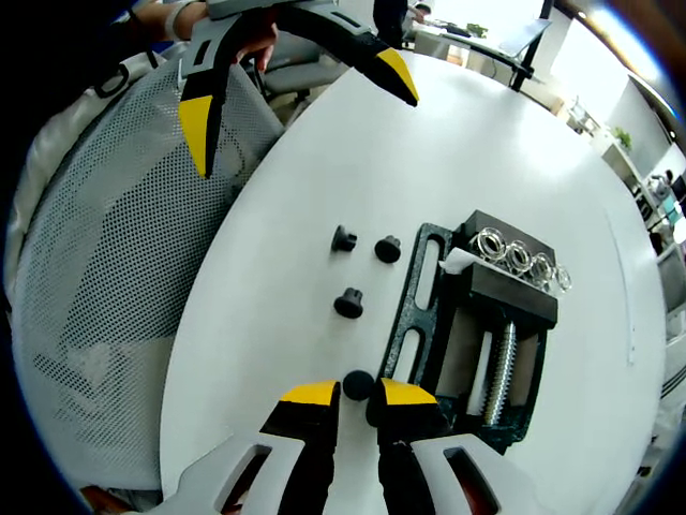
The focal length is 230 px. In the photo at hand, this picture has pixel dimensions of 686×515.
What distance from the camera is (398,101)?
0.255 meters

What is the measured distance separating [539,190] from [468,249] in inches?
8.29

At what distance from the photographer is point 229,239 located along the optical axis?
16.7 centimetres

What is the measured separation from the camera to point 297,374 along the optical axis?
0.439ft

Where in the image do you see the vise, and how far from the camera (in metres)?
(504,354), 0.104 metres

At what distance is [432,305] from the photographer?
0.150 m

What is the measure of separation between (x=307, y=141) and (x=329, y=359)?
8.39 inches

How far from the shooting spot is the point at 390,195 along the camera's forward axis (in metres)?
0.186

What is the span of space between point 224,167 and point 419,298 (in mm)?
228

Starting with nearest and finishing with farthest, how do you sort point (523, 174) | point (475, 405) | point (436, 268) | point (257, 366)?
1. point (475, 405)
2. point (257, 366)
3. point (436, 268)
4. point (523, 174)

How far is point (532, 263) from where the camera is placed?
11.1 cm

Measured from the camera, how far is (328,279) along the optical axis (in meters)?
0.158

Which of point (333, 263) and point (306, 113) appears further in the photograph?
point (306, 113)

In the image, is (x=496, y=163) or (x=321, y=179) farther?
(x=496, y=163)

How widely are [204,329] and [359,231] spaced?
14.2 centimetres

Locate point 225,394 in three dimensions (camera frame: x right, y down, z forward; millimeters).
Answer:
(-90, 86, 125)

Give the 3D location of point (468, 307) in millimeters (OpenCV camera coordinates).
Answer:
(69, 21, 121)

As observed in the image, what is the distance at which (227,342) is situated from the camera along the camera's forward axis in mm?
139
